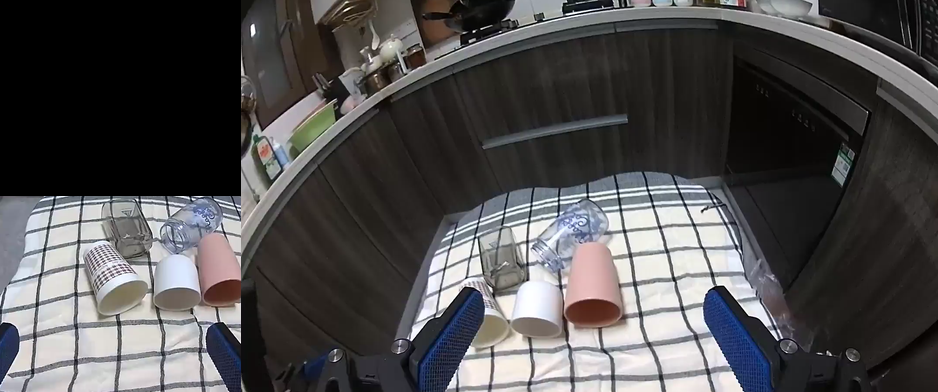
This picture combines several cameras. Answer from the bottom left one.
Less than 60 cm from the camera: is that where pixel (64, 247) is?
yes
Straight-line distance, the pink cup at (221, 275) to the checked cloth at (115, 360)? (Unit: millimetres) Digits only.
187
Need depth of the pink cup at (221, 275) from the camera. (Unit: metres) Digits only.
0.300
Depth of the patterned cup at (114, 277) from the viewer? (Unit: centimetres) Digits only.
28.6
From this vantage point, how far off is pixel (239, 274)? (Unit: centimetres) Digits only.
30.0
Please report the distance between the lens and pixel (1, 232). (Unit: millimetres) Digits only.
983
